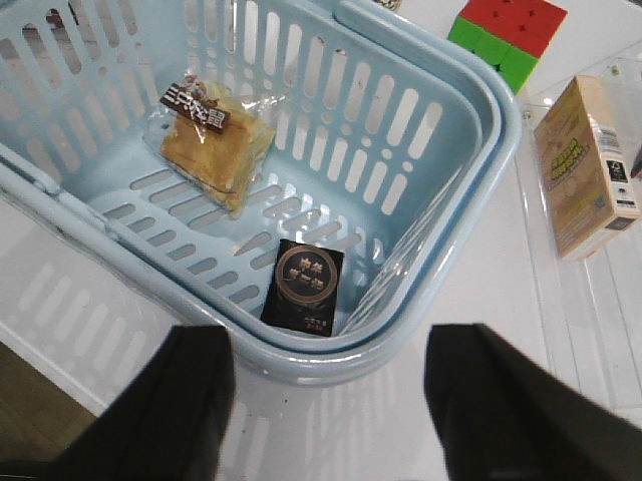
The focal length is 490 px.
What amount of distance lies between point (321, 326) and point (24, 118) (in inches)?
10.12

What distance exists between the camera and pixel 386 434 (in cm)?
37.3

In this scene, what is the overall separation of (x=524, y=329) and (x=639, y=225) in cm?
18.4

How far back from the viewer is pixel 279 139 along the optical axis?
17.72 inches

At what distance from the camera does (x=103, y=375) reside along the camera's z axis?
1.212ft

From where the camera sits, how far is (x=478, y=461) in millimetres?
76

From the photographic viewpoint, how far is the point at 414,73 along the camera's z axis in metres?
0.322

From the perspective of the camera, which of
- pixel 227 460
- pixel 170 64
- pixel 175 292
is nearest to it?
pixel 175 292

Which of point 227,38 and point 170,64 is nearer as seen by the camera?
point 227,38

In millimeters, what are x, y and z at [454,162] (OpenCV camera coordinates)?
(91, -44, 329)

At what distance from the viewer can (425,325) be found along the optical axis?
420 mm

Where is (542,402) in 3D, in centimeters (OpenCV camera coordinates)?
(3.5, 2.7, 7.8)

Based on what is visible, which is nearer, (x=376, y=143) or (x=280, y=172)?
(x=376, y=143)

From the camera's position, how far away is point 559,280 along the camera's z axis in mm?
457

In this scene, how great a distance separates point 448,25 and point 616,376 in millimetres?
432

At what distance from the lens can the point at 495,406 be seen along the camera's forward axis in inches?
3.33

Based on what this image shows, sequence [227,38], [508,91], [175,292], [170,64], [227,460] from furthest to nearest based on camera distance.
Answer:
[170,64]
[227,38]
[227,460]
[508,91]
[175,292]

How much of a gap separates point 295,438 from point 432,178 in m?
0.215

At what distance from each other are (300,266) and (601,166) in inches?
10.33

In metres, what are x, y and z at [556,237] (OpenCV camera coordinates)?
(0.225, 0.009, 0.470)

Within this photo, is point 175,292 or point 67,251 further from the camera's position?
point 67,251

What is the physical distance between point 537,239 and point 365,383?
8.74 inches

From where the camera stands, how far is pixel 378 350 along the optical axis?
0.688 feet
